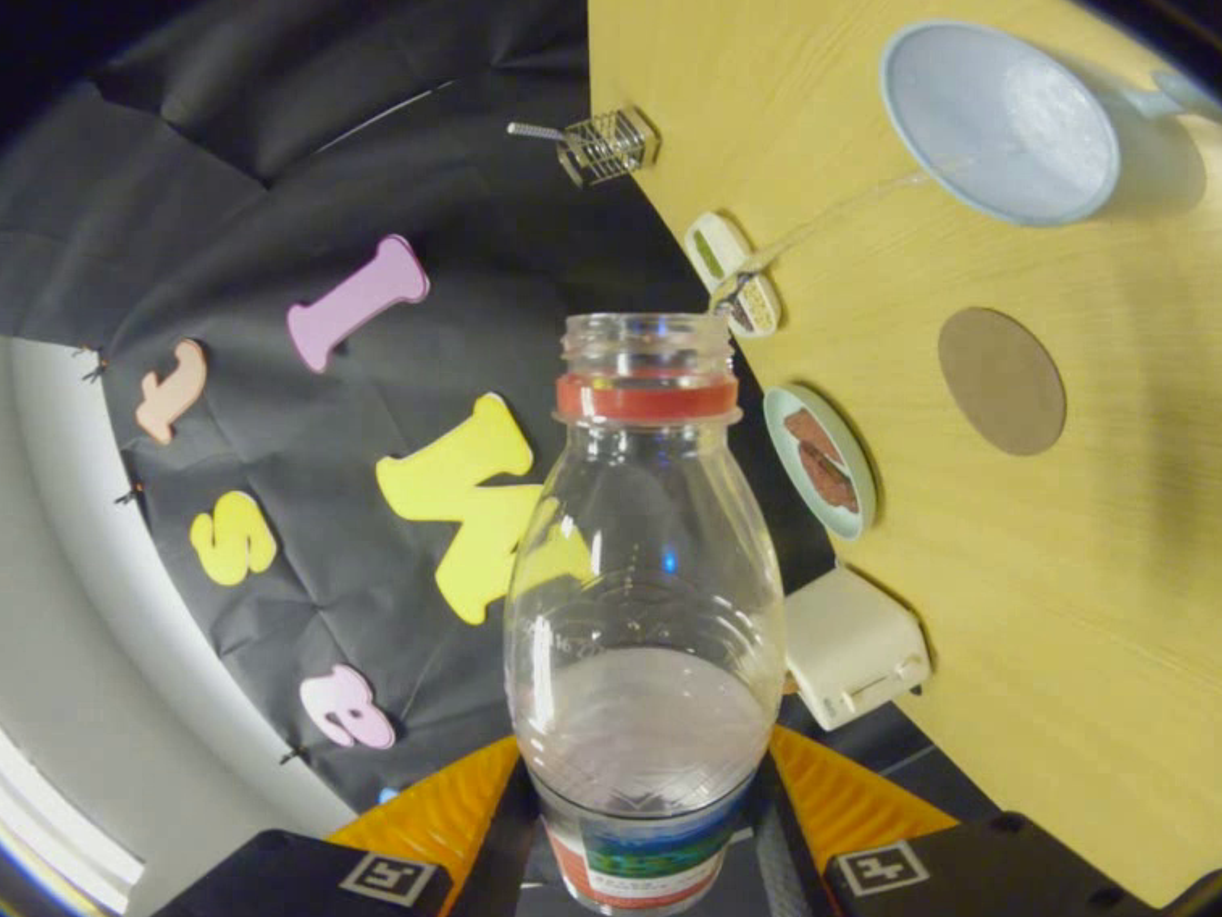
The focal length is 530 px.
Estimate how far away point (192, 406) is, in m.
0.930
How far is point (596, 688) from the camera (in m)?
0.090
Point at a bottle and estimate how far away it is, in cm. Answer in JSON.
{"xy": [644, 601], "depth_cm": 8.7}
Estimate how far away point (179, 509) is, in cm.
100.1
